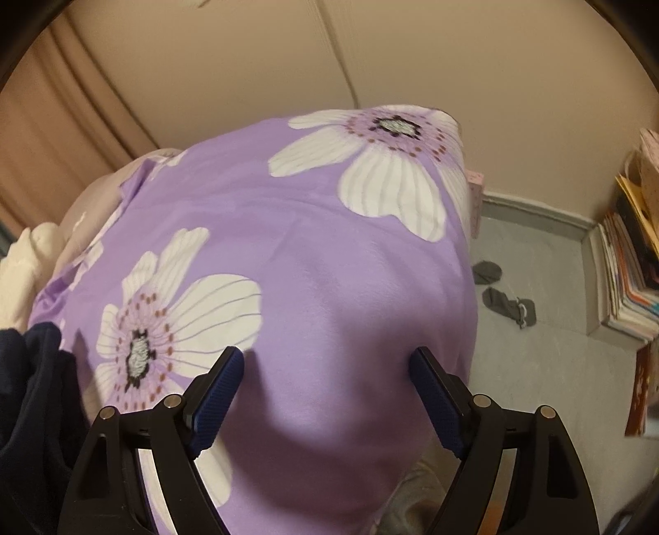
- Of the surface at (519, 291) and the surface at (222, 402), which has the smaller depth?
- The surface at (222, 402)
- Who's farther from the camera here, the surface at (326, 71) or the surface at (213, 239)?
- The surface at (326, 71)
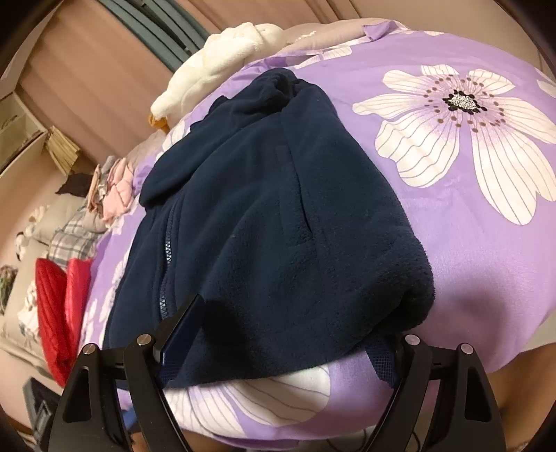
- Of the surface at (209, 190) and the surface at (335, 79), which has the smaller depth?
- The surface at (209, 190)
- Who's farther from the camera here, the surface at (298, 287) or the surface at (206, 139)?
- The surface at (206, 139)
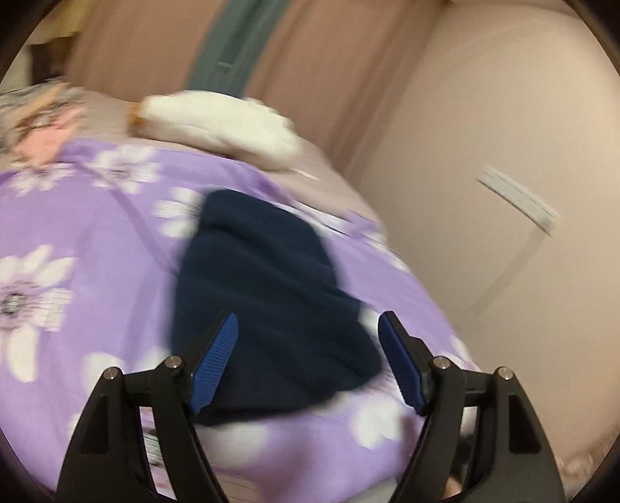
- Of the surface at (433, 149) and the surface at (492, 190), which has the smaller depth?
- The surface at (492, 190)
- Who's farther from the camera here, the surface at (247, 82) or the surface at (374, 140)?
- The surface at (374, 140)
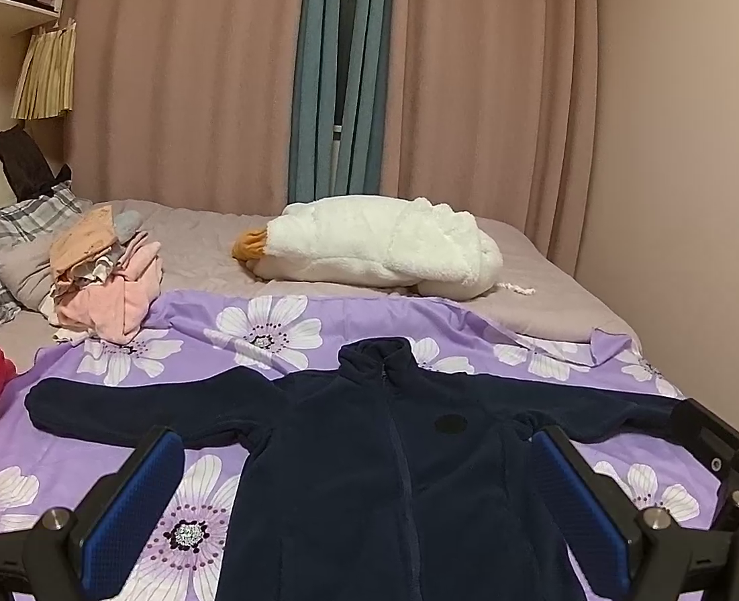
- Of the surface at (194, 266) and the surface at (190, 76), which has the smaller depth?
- The surface at (194, 266)
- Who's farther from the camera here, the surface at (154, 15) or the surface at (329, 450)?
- The surface at (154, 15)
